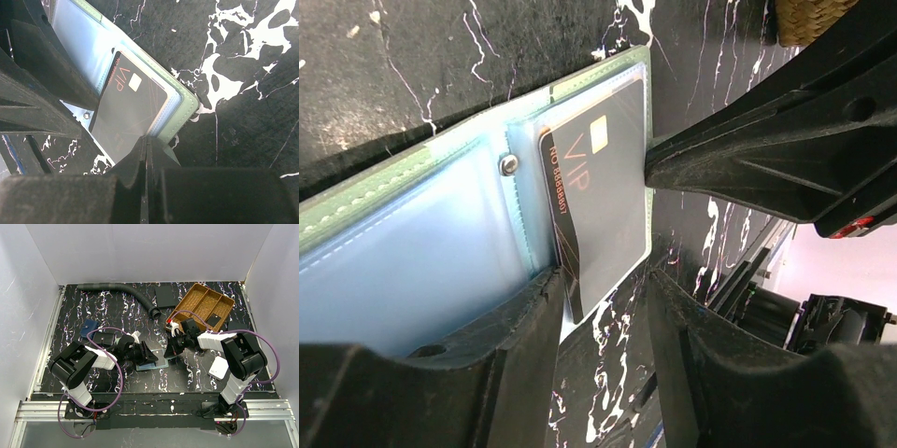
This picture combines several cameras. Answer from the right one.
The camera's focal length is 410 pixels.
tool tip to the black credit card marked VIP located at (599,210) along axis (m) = 0.02
